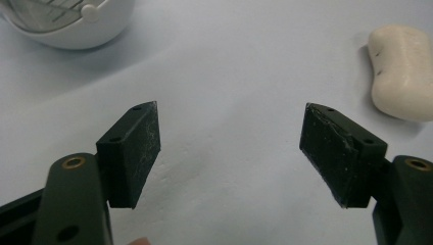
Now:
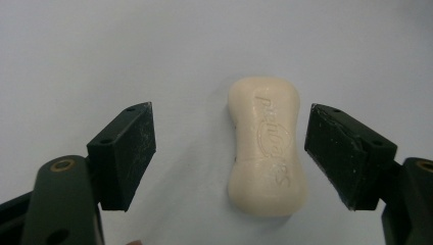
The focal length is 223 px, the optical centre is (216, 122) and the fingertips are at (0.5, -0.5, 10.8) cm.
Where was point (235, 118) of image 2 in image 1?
[380, 46]
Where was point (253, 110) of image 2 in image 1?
[402, 38]
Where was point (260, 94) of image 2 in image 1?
[406, 31]
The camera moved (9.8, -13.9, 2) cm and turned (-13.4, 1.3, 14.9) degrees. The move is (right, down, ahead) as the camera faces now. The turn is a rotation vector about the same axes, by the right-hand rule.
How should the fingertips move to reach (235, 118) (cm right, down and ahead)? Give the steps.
Match in image 1: (380, 46)
Lens distortion: small
With the camera's turn undone = (380, 46) rotated by (13.4, -1.3, -14.9) degrees = (360, -63)
Parallax in y = -63 - 118 = -181 px
Pixels from centre = -63 - 122 = -185 px
Depth = (focal length * move down - pixels from centre * move ahead) / parallax = (223 * (-13.9) - (-185) * 2) / (-181) = (-3099.7 - (-370)) / (-181) = -2729.7 / (-181) = 15.1 cm
Right of the camera = (x - centre x) * depth / focal length = (235 - 216) * 15.1 / 223 = 1.3 cm
Down from the camera = (y - centre y) * depth / focal length = (118 - 122) * 15.1 / 223 = -0.3 cm
Offset = (right, down, depth) - fingertips = (1.3, -0.3, 15.1) - (0.5, -0.5, 10.8) = (0.8, 0.2, 4.3) cm
Would closing now pinch that exact spot? no
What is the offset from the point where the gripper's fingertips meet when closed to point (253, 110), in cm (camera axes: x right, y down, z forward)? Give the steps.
Match in image 1: (402, 38)
Lens distortion: small
With the camera's turn undone = (402, 38) rotated by (13.4, -1.3, -14.9) degrees = (383, -80)
Parallax in y = -80 - 110 = -190 px
Pixels from centre = -80 - 122 = -202 px
Depth = (focal length * move down - pixels from centre * move ahead) / parallax = (223 * (-13.9) - (-202) * 2) / (-190) = (-3099.7 - (-404)) / (-190) = -2695.7 / (-190) = 14.2 cm
Right of the camera = (x - centre x) * depth / focal length = (253 - 216) * 14.2 / 223 = 2.4 cm
Down from the camera = (y - centre y) * depth / focal length = (110 - 122) * 14.2 / 223 = -0.8 cm
Offset = (right, down, depth) - fingertips = (2.4, -0.8, 14.2) - (0.5, -0.5, 10.8) = (1.9, -0.3, 3.4) cm
Would closing now pinch that exact spot? no
